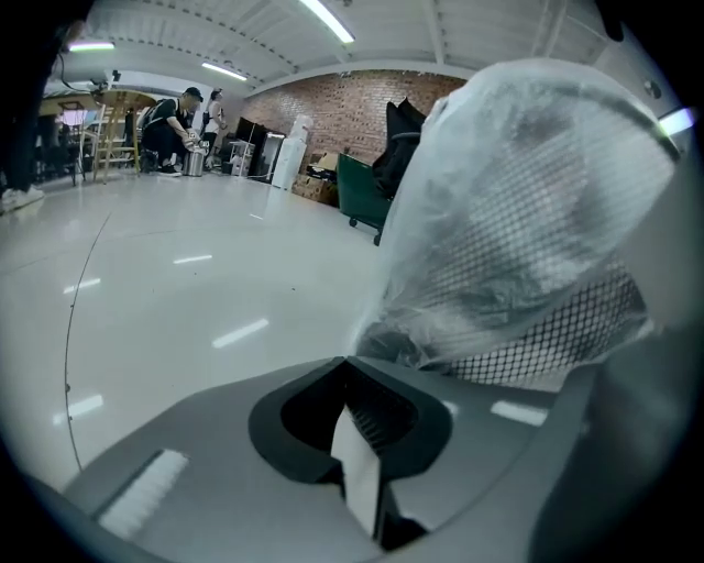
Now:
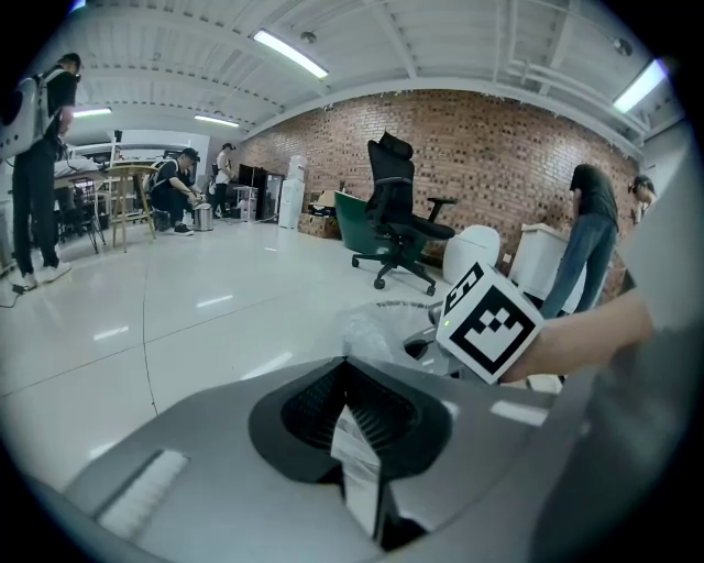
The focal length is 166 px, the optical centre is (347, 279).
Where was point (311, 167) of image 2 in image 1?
[316, 130]
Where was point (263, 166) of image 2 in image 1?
[264, 124]
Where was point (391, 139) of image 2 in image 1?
[409, 107]
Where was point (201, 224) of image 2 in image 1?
[190, 169]
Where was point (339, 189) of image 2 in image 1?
[343, 153]
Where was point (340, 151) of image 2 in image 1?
[350, 118]
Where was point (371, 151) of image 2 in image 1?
[389, 114]
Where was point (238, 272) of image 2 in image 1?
[224, 204]
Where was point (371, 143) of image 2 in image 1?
[390, 106]
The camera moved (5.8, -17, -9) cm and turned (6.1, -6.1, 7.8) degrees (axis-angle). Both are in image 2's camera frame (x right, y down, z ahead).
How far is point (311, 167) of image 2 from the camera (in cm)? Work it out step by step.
In image 1: (316, 130)
Lens distortion: too large to triangulate
Depth by eye ~ 265.2 cm
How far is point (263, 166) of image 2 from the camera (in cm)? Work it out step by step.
In image 1: (264, 124)
Lens distortion: too large to triangulate
Depth by eye ~ 340.8 cm
